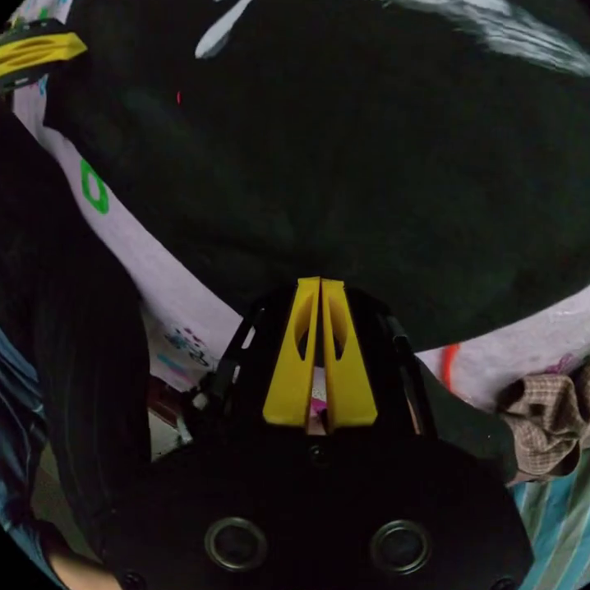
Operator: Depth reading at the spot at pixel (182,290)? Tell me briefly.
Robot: Approximately 11.7 inches.
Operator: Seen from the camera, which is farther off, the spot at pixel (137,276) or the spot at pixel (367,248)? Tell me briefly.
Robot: The spot at pixel (137,276) is further.
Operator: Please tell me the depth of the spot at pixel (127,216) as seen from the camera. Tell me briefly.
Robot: 9.1 inches, roughly.
